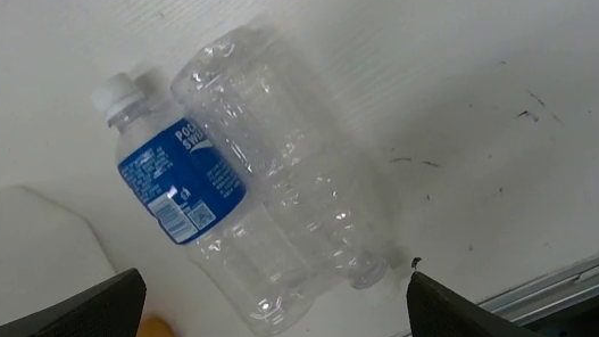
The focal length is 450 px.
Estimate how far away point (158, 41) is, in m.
0.299
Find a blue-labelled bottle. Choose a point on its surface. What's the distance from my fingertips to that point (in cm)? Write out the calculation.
Where the fingertips would meet: at (273, 277), depth ≈ 14.9 cm
Blue-labelled bottle: at (174, 170), depth ≈ 28.9 cm
Forward = object depth − fingertip depth = 28.9 − 14.9 = 14.0 cm
Right of the fingertips ≈ -7.0 cm
Down from the fingertips ≈ -5.4 cm
Total distance = √(forward² + right² + down²) = √(14.0² + (-7.0)² + (-5.4)²) = 16.6 cm
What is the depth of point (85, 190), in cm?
36.2
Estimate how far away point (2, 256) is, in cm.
40.6
